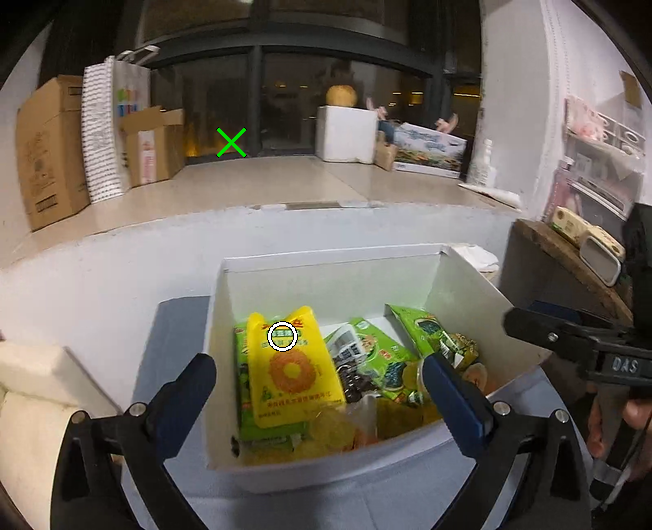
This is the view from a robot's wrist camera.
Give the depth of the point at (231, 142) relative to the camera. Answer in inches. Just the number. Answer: 29.1
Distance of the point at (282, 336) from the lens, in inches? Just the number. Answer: 9.9
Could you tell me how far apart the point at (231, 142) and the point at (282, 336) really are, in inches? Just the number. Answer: 30.7
